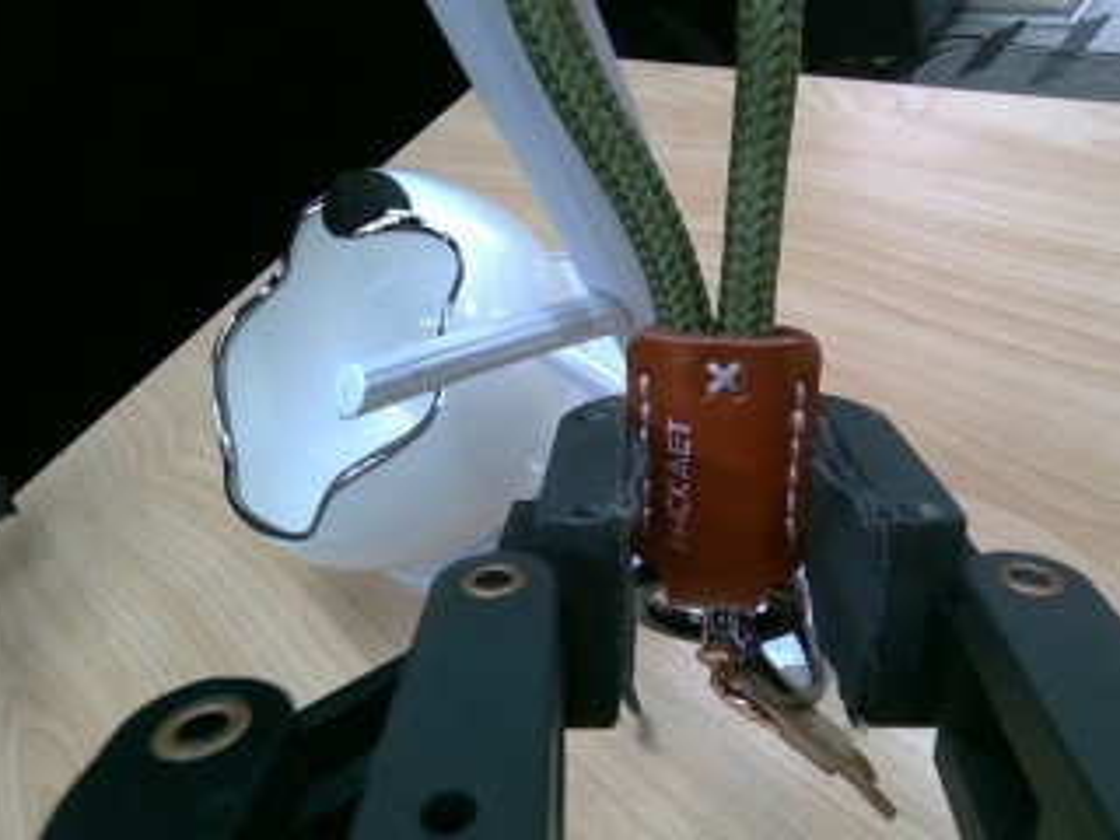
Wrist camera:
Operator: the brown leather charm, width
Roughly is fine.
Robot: About 2 cm.
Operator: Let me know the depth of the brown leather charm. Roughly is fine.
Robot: About 8 cm.
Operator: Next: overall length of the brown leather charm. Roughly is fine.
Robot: About 3 cm.
